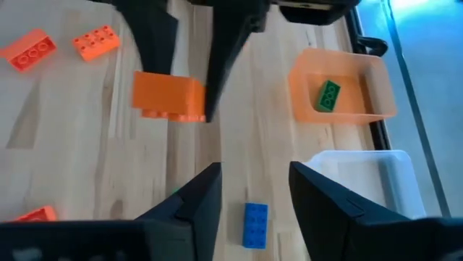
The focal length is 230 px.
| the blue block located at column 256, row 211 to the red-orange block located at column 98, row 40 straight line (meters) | 0.37 |
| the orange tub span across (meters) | 0.14 |
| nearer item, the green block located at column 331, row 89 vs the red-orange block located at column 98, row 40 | red-orange block |
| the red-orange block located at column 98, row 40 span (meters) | 0.06 |
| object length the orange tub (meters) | 0.20 |
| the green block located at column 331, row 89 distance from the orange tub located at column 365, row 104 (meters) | 0.10 |
